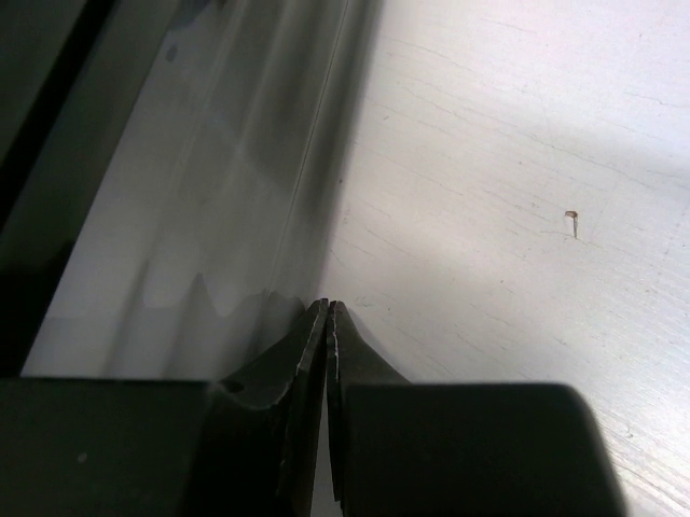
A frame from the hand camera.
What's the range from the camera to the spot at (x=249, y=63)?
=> 177 millimetres
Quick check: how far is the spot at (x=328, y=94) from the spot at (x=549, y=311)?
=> 128 millimetres
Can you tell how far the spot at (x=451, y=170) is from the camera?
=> 156 millimetres
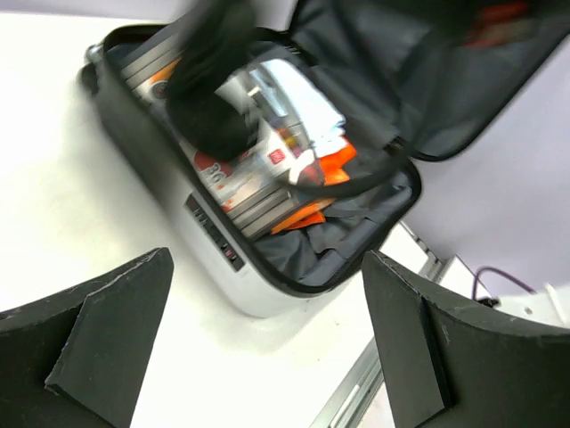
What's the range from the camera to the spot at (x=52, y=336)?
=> 74 millimetres
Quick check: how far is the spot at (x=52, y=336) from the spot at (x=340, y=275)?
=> 341 millimetres
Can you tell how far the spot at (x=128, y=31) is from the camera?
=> 427 millimetres
